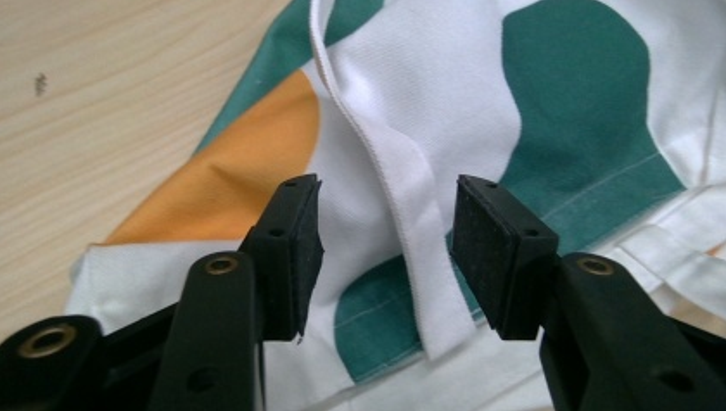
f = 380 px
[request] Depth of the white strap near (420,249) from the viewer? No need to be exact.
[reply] ~6 in
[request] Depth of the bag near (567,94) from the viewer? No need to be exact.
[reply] ~7 in
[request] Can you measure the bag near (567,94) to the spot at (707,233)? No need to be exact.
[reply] ~4 in
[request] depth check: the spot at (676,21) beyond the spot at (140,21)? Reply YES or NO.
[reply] NO
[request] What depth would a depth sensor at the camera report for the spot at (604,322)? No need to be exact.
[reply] ~2 in
